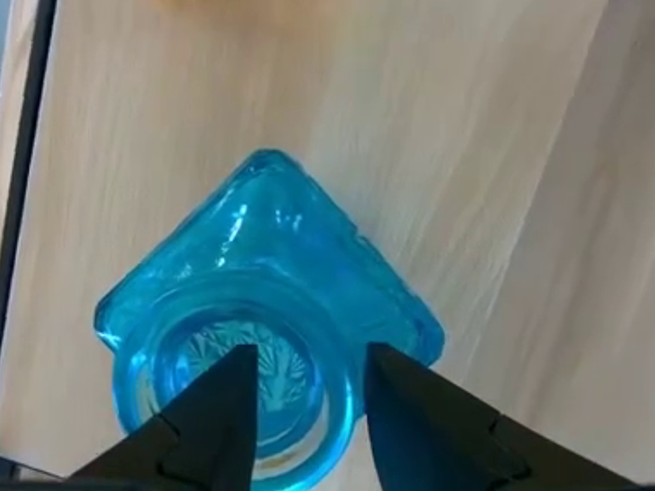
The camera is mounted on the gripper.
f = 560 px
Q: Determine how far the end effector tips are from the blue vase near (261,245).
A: Approximately 0.027 m.
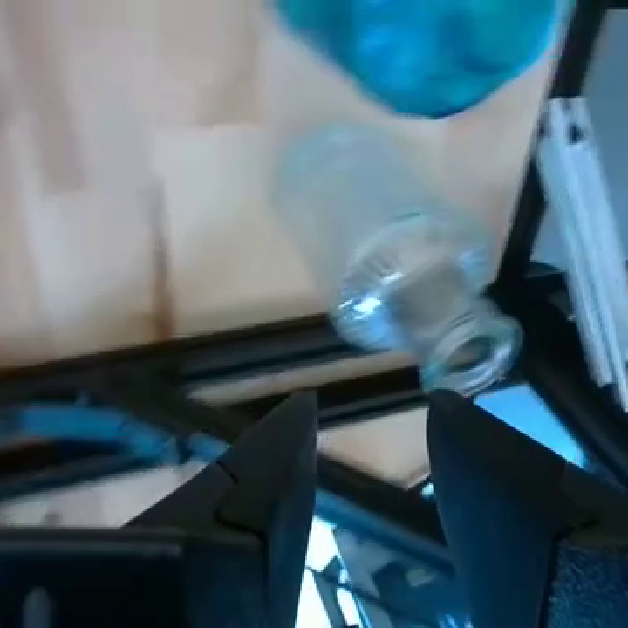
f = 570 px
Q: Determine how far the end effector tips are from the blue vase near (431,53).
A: Approximately 0.101 m.
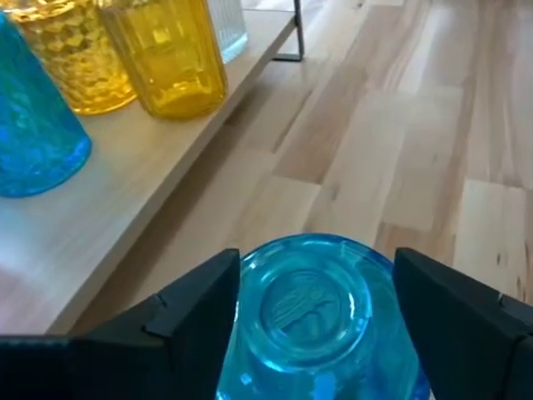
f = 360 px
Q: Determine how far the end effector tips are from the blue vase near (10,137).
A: Approximately 0.186 m.
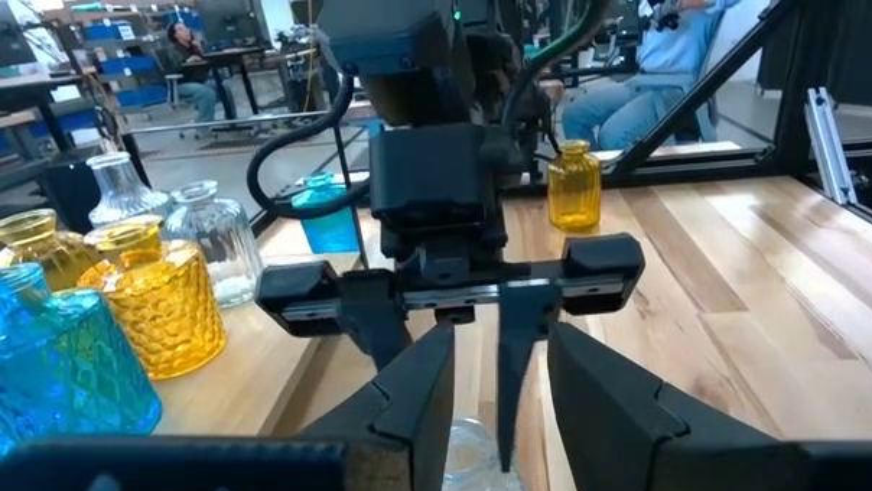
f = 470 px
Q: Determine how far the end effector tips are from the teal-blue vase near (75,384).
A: Approximately 0.252 m.
